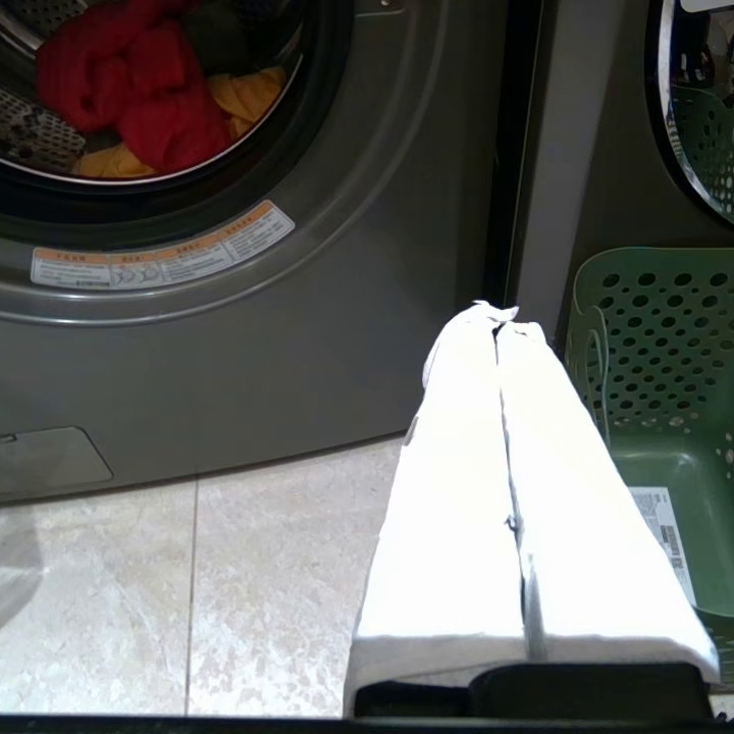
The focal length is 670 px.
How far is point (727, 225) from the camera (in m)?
0.67
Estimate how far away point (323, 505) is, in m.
0.83
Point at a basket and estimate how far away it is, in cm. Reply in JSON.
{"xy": [724, 343], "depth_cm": 77.4}
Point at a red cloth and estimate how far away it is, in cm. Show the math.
Pixel: (121, 80)
Opposite edges: (50, 108), (201, 72)
Size in the image = √((201 − 50)² + (108 − 72)²) = 155 px
Physical size ≈ 15.5 cm
Distance = focal length × physical size / size in the image = 670 × 15.5 / 155 = 67.0 cm
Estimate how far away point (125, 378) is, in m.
0.69
